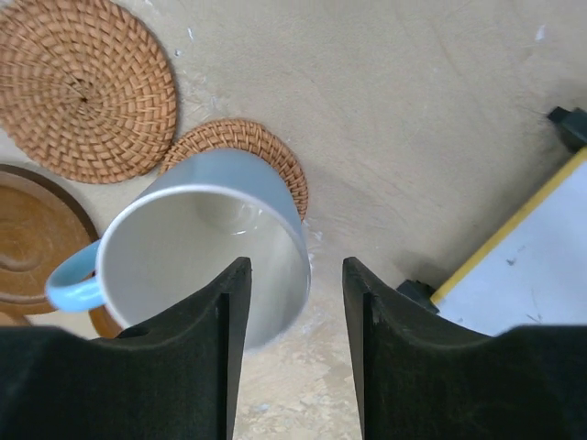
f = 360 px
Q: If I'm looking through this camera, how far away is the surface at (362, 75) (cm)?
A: Roughly 21.8 centimeters.
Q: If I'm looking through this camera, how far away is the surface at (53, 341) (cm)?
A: Roughly 3.6 centimeters.
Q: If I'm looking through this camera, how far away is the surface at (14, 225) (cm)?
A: Roughly 23.5 centimeters.
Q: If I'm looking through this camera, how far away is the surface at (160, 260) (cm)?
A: Roughly 18.0 centimeters.
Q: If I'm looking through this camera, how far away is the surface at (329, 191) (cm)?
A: Roughly 24.7 centimeters.
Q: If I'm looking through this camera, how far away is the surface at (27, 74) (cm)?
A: Roughly 20.1 centimeters.
